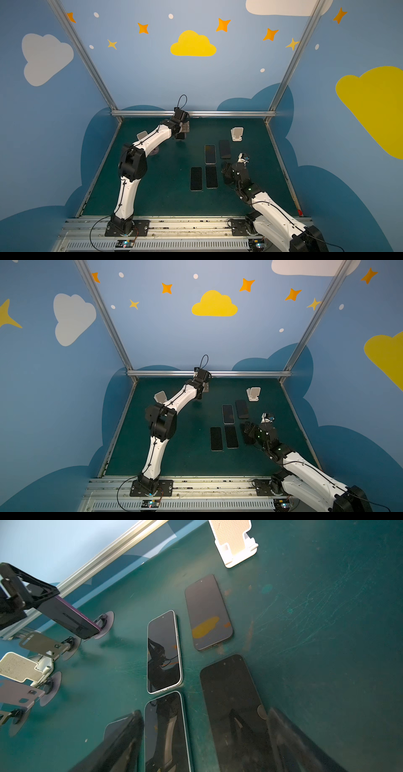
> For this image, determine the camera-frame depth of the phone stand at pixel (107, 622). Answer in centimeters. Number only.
41.2
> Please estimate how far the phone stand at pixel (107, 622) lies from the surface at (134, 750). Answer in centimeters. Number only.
41.8
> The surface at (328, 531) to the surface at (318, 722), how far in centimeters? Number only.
27.1
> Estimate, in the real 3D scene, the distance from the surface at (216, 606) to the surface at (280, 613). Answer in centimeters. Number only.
10.5
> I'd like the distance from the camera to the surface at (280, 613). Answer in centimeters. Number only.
20.8
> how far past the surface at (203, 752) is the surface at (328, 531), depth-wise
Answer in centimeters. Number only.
5.3
